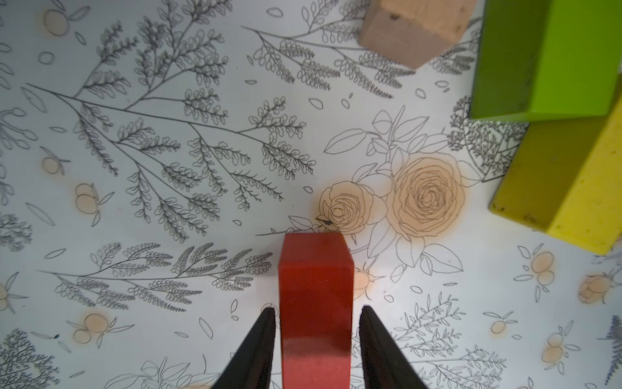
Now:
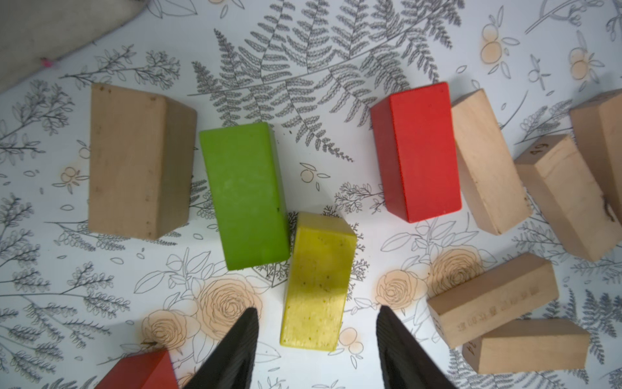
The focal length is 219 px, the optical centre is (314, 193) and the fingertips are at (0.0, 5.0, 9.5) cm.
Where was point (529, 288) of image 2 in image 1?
out of view
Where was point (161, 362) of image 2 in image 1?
[338, 247]
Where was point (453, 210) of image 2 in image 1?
out of view
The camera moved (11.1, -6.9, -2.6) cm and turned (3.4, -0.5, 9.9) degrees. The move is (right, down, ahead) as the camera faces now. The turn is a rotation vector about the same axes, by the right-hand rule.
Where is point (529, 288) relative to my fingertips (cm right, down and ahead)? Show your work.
Same point in image 1: out of view, so can't triangulate
Estimated depth ≈ 13.3 cm
Right of the camera ≈ 13.2 cm
Down from the camera ≈ 5.5 cm
From the fingertips = (right, down, depth) - fingertips = (13.2, 5.5, 13.3) - (0.0, 5.0, 9.5) = (13.2, 0.5, 3.8) cm
Between the fingers? no
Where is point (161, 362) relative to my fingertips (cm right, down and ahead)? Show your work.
Same point in image 1: (338, 247)
Lens distortion: small
Corrected for the turn = (338, 247) rotated by (-3.4, 0.5, -9.9) degrees = (351, 256)
Shift in x = 351 - 161 = 190 px
Pixels from centre = 351 - 314 = 37 px
Depth = (focal length · move right - pixels from centre · move ahead) / shift = (219 · 11.1 - 37 · (-2.6)) / 190 = (2430.9 - (-96.2)) / 190 = 2527.1 / 190 = 13.3 cm
Right of the camera ≈ -9.3 cm
Down from the camera ≈ 9.7 cm
From the fingertips = (right, down, depth) - fingertips = (-9.3, 9.7, 13.3) - (0.0, 5.0, 9.5) = (-9.3, 4.7, 3.8) cm
Between the fingers? no
